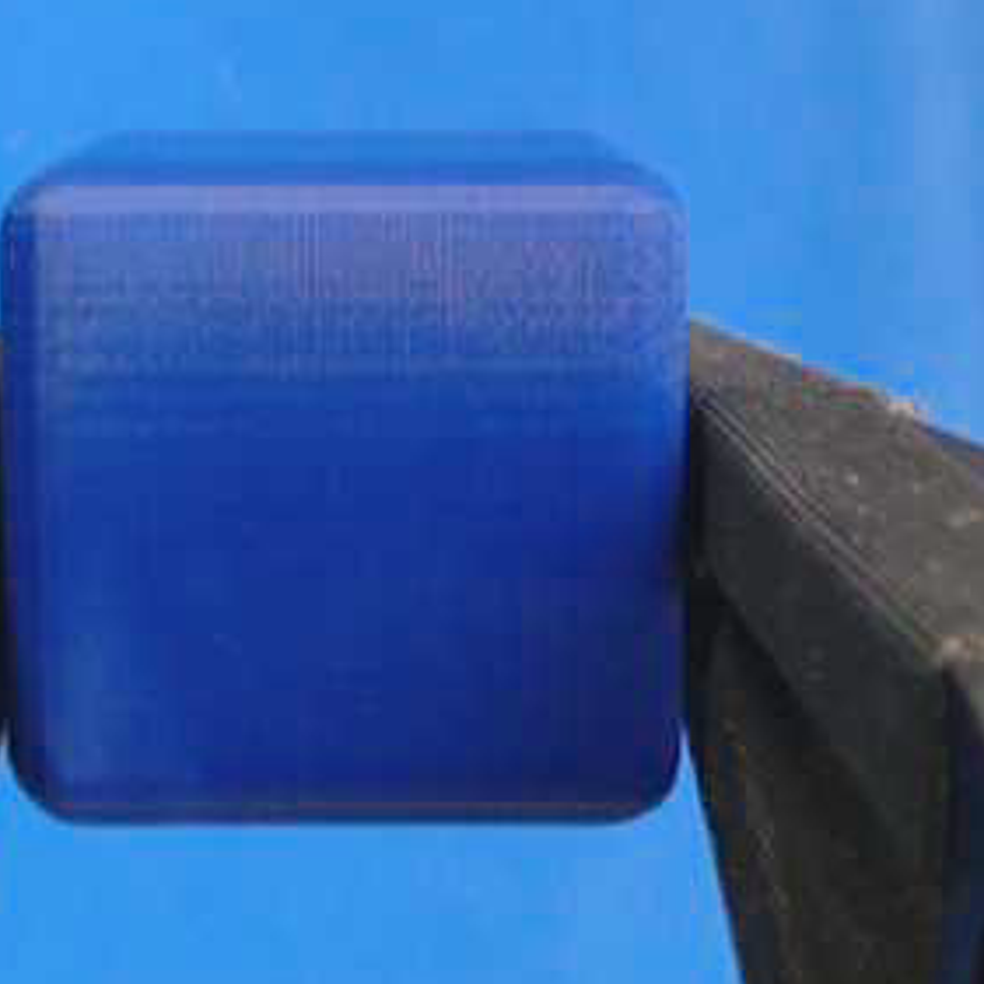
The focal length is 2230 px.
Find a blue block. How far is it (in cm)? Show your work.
Position in the image: (344, 474)
Edge pixels: (1, 479), (684, 479)
Span in the image = 684 − 1 = 683 px
Actual span ≈ 4.2 cm
Distance = focal length × actual span / span in the image = 2230 × 4.2 / 683 = 13.7 cm
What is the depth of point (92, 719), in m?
0.137
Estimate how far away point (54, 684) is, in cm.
13.7
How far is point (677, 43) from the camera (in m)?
0.351
